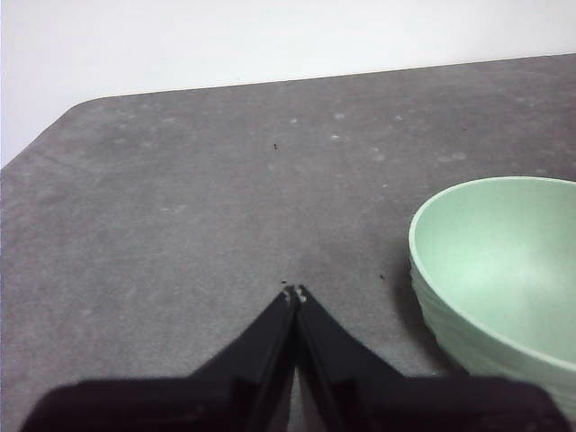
Question: Find the distance between the point at (191, 87) and the camera.
A) 1329 millimetres
B) 752 millimetres
C) 426 millimetres
Answer: B

Question: Find the distance between the point at (559, 78) and the camera.
A) 385 millimetres
B) 645 millimetres
Answer: B

Question: Find the distance between the point at (540, 357) and the camera.
A) 231 millimetres
B) 156 millimetres
Answer: B

